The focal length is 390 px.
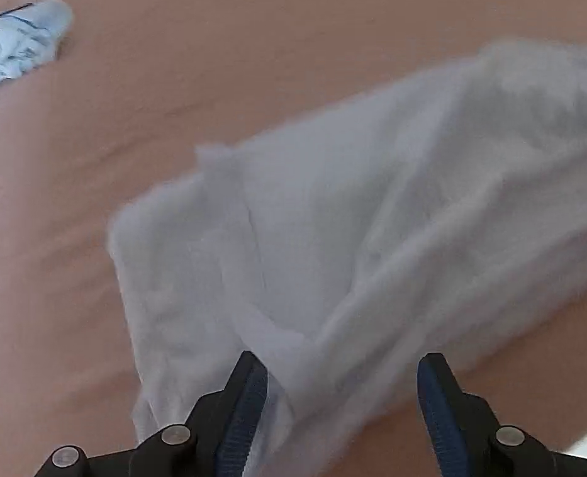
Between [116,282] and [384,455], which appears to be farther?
[116,282]

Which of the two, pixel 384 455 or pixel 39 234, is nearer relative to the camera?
pixel 384 455

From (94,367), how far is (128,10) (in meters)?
0.306

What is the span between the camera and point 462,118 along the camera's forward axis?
17.5cm

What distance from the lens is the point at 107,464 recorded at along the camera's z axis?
72mm

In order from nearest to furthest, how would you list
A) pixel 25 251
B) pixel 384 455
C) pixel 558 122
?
pixel 384 455 < pixel 558 122 < pixel 25 251

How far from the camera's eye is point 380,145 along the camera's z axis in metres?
0.172

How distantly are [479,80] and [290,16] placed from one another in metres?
0.152

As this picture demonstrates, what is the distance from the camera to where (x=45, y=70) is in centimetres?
27.7

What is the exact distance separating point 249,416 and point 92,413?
122mm

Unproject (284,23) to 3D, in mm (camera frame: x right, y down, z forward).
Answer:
(-10, -158, 254)

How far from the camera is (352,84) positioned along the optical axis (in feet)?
0.733

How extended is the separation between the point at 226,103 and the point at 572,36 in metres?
0.291

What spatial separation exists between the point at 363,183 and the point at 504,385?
115mm

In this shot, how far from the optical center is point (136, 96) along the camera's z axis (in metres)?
0.241

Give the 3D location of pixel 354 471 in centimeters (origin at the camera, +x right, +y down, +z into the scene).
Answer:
(2.4, 10.1, 14.5)

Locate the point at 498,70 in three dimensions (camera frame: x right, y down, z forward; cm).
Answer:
(11.6, -10.1, 18.7)

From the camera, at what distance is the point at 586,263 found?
16.2 centimetres

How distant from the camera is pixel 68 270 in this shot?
0.197 meters

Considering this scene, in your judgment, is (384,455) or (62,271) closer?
(384,455)

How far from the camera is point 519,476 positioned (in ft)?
0.180

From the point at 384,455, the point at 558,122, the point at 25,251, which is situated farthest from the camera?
the point at 25,251

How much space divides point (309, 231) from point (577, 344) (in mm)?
147
